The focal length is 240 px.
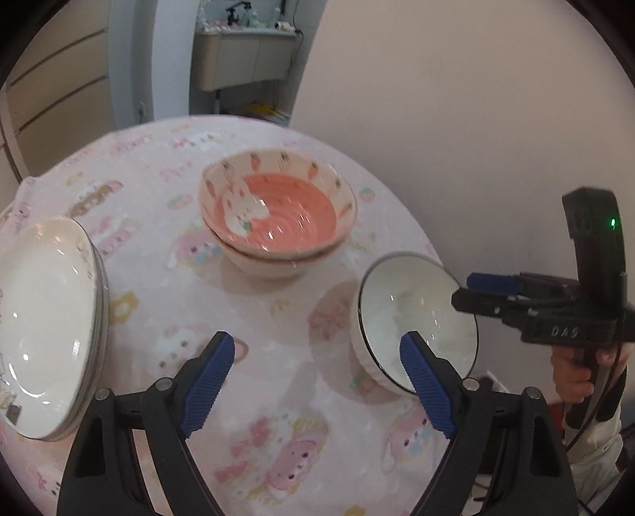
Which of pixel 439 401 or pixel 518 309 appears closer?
pixel 439 401

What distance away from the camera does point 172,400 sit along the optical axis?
0.063 meters

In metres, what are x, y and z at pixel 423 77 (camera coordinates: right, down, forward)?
(0.181, -0.326, 0.292)

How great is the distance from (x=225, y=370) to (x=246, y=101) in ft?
7.947

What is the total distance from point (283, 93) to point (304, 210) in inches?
84.10

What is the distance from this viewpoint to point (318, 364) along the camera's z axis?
187 mm

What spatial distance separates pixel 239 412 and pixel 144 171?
1.007ft

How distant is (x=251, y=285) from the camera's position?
0.680 ft

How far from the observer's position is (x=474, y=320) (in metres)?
0.175

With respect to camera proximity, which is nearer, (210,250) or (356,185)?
(210,250)

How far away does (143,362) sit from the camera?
14.4cm

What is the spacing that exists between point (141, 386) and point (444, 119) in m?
0.531

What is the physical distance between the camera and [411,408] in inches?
7.21

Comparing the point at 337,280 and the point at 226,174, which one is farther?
the point at 337,280

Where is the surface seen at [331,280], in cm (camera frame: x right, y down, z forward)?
(1.4, 1.2, 23.2)

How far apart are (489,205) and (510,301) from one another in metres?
0.325

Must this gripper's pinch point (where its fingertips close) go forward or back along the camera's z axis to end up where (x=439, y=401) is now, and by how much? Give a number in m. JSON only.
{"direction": "back", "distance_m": 0.063}

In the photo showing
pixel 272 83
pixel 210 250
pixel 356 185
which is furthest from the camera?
pixel 272 83

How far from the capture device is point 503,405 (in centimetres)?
5.4

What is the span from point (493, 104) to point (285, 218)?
37.9 centimetres

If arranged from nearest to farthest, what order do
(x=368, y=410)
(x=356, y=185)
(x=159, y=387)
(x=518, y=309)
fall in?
(x=159, y=387) → (x=518, y=309) → (x=368, y=410) → (x=356, y=185)

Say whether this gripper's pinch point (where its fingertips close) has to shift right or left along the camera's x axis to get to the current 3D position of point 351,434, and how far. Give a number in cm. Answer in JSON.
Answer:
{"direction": "right", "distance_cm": 2.8}

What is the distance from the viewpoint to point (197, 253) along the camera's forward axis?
20.8 cm

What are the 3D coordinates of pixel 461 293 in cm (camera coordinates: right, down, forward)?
(11.0, 1.9, 16.2)

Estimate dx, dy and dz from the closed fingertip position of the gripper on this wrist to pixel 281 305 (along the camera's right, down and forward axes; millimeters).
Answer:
(-30, -3, 75)

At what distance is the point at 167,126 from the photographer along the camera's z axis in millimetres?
309

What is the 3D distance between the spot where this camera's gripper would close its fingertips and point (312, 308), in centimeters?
8.1
